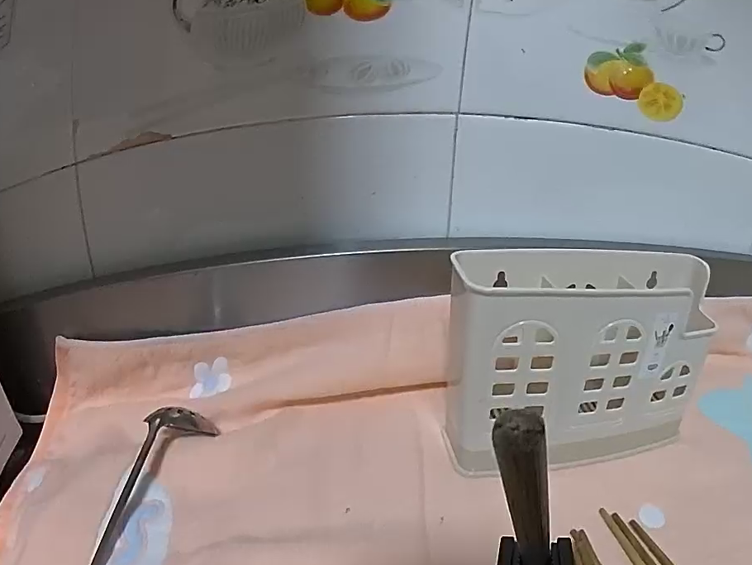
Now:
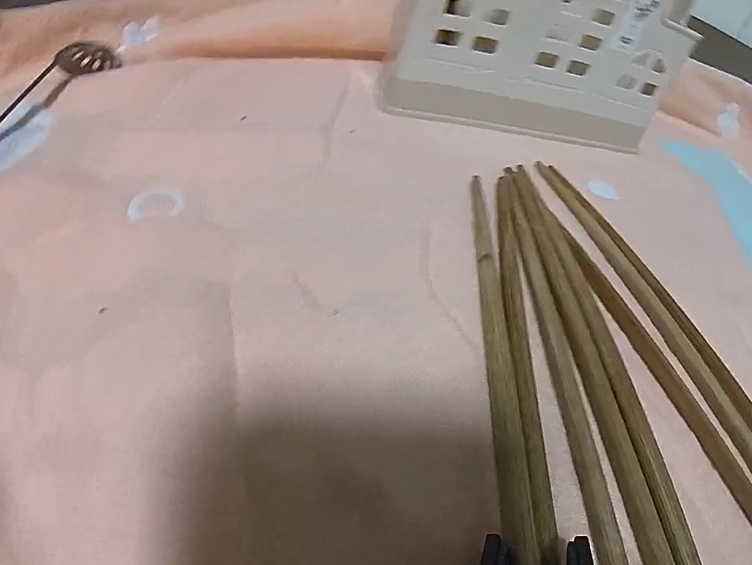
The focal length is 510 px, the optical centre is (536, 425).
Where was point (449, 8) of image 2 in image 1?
[496, 391]
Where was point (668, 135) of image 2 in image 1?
[706, 384]
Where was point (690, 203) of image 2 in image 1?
[728, 487]
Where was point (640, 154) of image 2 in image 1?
[682, 438]
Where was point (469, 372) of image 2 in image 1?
out of view
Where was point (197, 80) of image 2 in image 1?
[287, 448]
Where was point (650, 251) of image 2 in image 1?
out of view
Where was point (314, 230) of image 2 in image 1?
out of view
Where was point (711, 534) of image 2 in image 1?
out of view
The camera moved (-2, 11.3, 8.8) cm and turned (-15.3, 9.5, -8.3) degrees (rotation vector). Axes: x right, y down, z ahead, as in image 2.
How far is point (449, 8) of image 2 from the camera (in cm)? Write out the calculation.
Match in image 1: (496, 391)
Lens distortion: too large to triangulate
Depth by eye ≈ 20.3 cm
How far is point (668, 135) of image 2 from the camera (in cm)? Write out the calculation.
Match in image 1: (706, 384)
Lens distortion: too large to triangulate
Depth by eye ≈ 40.4 cm
